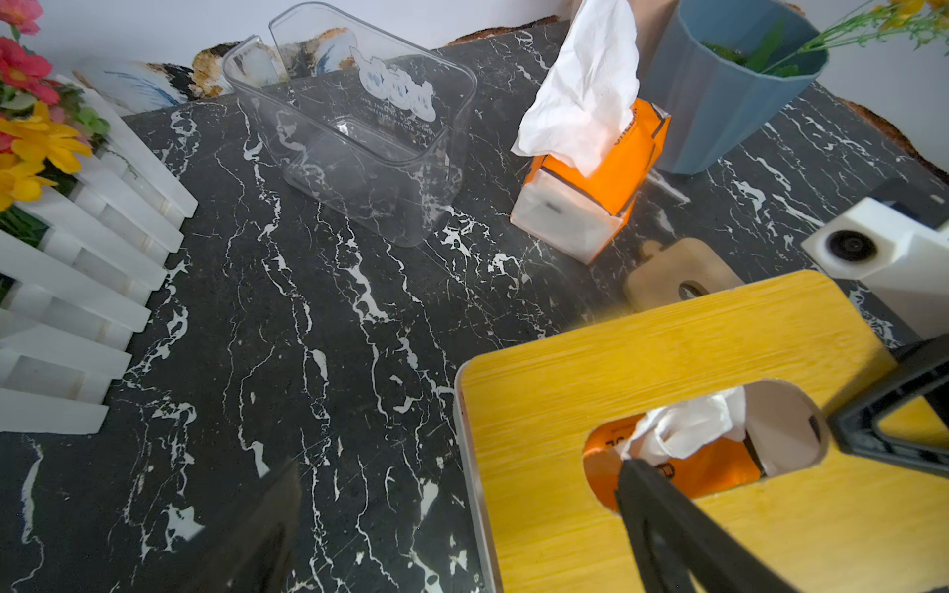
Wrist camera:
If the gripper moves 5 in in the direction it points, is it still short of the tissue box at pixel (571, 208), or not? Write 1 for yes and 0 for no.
1
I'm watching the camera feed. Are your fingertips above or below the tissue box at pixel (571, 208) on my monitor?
below
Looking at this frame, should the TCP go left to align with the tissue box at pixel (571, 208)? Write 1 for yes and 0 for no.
0
